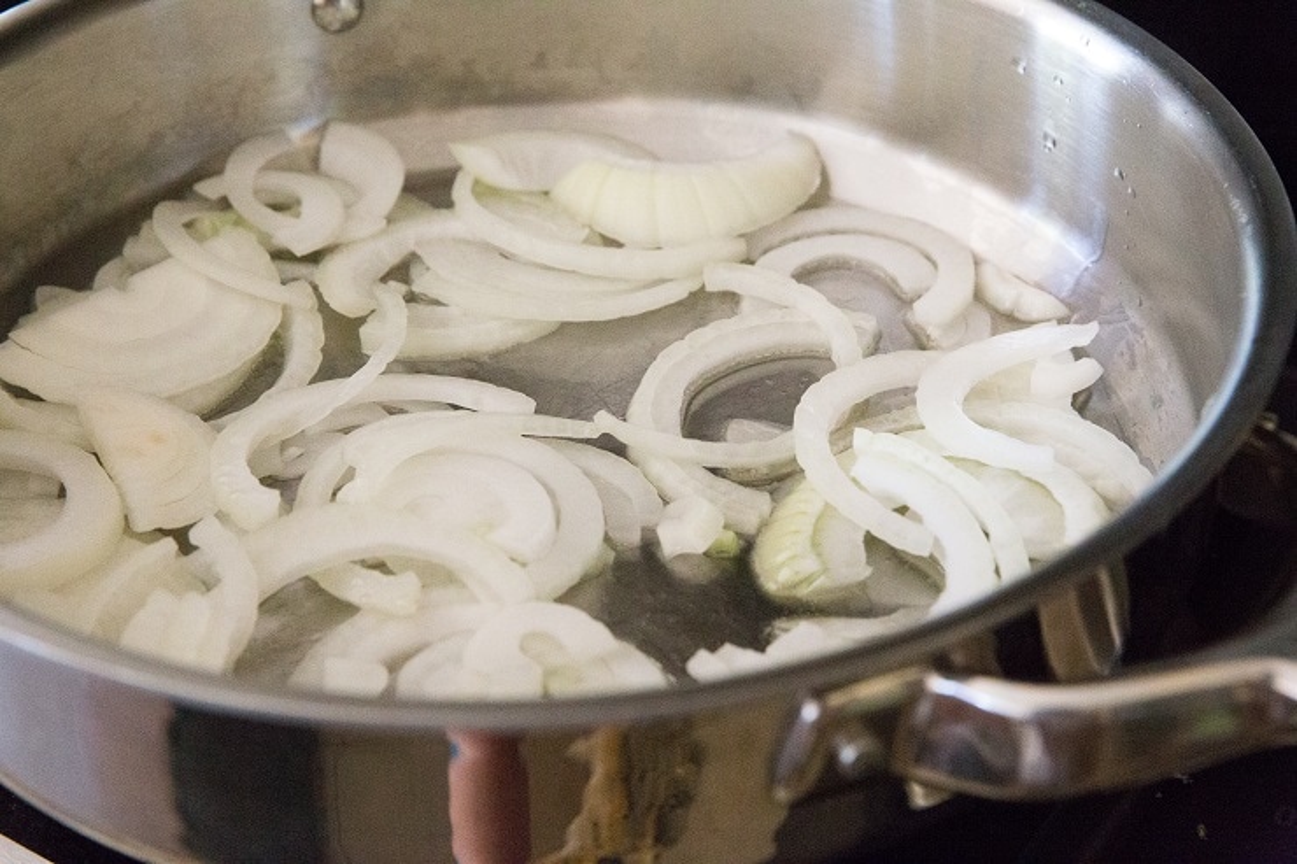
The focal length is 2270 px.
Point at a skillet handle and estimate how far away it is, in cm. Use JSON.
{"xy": [1040, 728], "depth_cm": 41.0}
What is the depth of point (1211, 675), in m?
0.413
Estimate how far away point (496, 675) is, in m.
0.499
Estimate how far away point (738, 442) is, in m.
0.583
